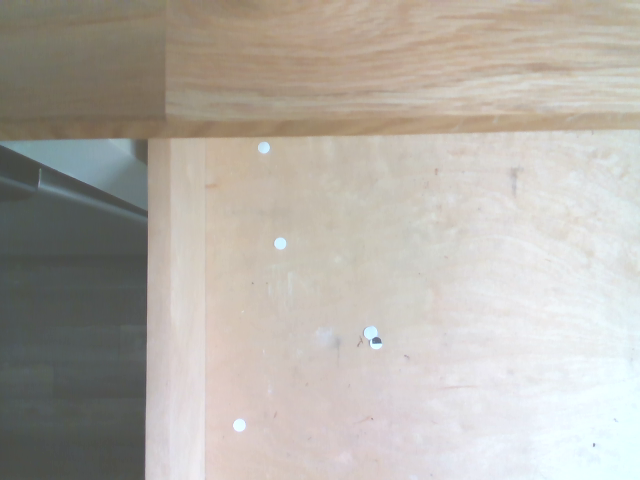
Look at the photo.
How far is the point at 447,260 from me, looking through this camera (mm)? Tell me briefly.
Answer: The depth of the point at 447,260 is 387 millimetres.
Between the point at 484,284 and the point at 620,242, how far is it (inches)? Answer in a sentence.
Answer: The actual distance between the point at 620,242 and the point at 484,284 is close to 3.5 inches.
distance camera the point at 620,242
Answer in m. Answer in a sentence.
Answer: The estimated depth of the point at 620,242 from the camera is 0.387 metres.
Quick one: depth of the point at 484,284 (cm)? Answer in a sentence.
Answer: Seen from the camera, the point at 484,284 lies at a depth of 38.6 centimetres.
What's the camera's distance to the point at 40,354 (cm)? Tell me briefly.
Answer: The point at 40,354 sits 135.0 centimetres from the camera.
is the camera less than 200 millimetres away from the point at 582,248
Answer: no
